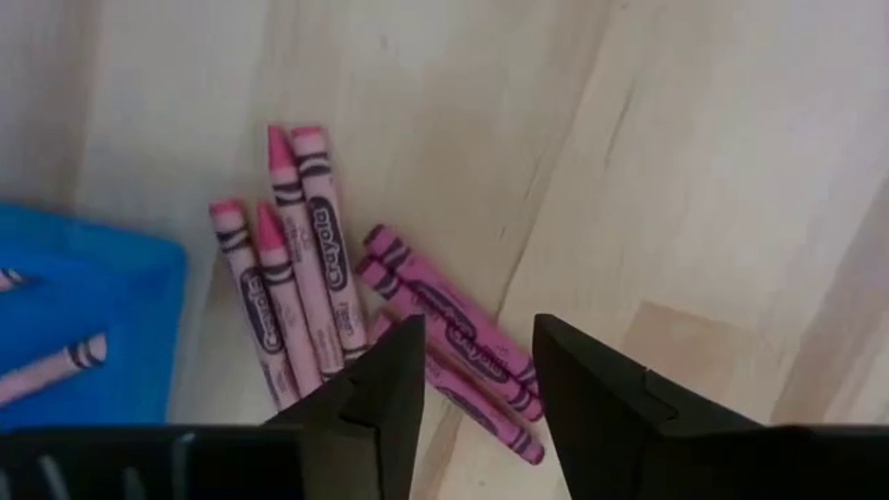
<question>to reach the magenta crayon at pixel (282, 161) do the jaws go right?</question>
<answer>No.</answer>
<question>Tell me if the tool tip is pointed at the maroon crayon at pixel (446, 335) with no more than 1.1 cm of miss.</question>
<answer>No.</answer>
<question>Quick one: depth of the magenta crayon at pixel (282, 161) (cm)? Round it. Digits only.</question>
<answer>13</answer>
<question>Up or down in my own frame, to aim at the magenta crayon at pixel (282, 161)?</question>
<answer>up</answer>
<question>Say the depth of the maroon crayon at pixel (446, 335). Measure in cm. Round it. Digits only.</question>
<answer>14</answer>
